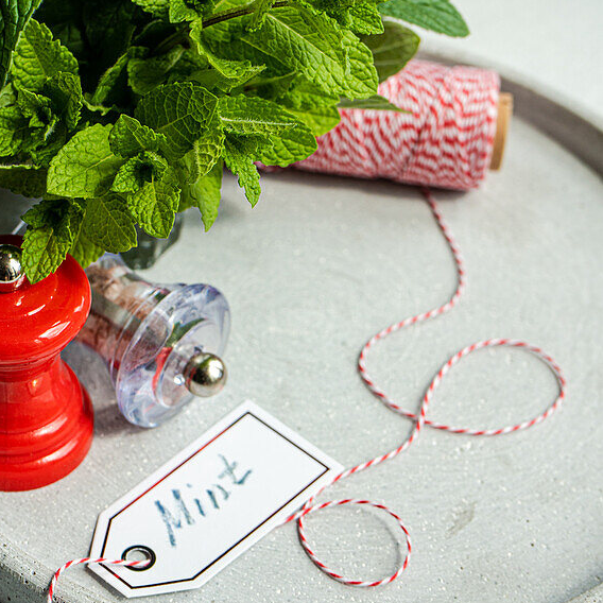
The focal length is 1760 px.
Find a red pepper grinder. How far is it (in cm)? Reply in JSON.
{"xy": [9, 366], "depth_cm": 54.9}
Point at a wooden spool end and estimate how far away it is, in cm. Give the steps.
Location: (501, 130)
Edge pixels: (494, 171), (507, 95)
Size in the image = √((507 - 494)² + (171 - 95)²) = 77 px
Physical size ≈ 3.0 cm
Depth = focal length · physical size / size in the image = 1760 · 3.0 / 77 = 68.6 cm
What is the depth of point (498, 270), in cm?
67.7
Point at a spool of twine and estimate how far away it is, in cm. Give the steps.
Location: (421, 130)
Edge pixels: (293, 165), (511, 106)
Size in the image = √((511 - 293)² + (165 - 106)²) = 226 px
Physical size ≈ 8.7 cm
Depth = focal length · physical size / size in the image = 1760 · 8.7 / 226 = 67.8 cm
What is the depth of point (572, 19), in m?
0.860
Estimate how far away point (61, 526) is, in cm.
57.3
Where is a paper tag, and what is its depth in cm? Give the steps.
Location: (209, 504)
Edge pixels: (95, 574), (305, 442)
Size in the image = √((305 - 95)² + (574 - 442)²) = 248 px
Physical size ≈ 8.3 cm
Depth = focal length · physical size / size in the image = 1760 · 8.3 / 248 = 58.9 cm
